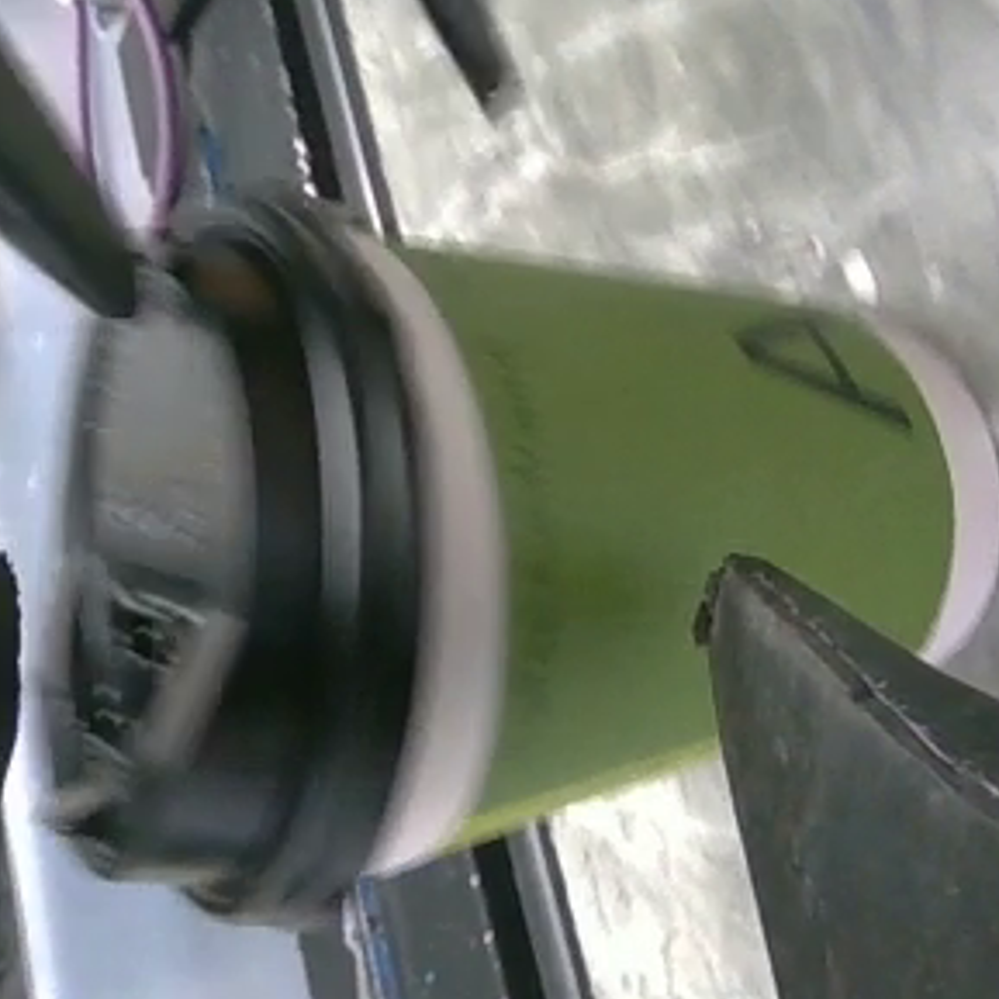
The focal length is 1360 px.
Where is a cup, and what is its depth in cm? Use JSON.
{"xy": [406, 499], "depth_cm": 13.5}
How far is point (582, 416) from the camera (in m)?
0.15
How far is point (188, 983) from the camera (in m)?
0.53
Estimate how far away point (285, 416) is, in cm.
13.6
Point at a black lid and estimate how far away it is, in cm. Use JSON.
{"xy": [236, 637], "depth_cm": 13.3}
